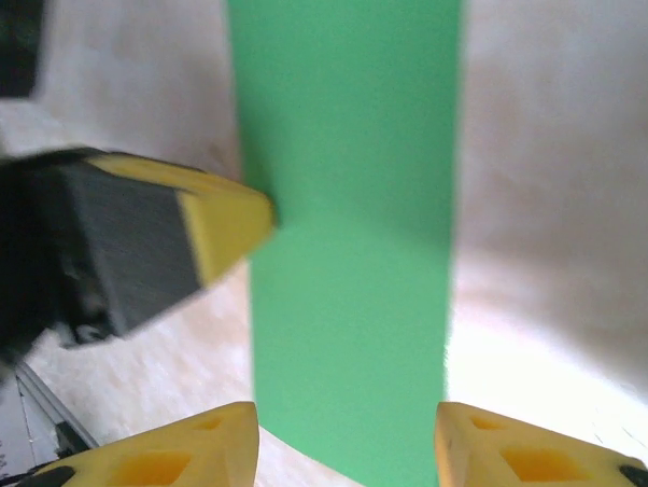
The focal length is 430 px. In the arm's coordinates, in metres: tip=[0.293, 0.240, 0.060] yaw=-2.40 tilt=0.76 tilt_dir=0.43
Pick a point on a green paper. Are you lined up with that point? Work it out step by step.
Green paper: pixel (348, 81)
Going straight down, the gripper lands at: (455, 349)
Gap right in the image ≈ -0.041 m
Gap up in the image ≈ 0.081 m
Image right, in the arm's axes = (cos(yaw), sin(yaw)) = (cos(-2.40), sin(-2.40)) = (-0.737, -0.675)
Image up, in the arm's axes = (-sin(yaw), cos(yaw)) = (0.675, -0.737)
Move = gap right × image right + gap up × image up = -0.041 × (-0.737, -0.675) + 0.081 × (0.675, -0.737) = (0.085, -0.032) m
New position = tip + move = (0.293, 0.240) + (0.085, -0.032) = (0.378, 0.208) m
Distance to move = √(0.085² + (-0.032)²) = 0.091 m
Lined up (within 0.02 m)? 0.091 ≥ 0.02, so no
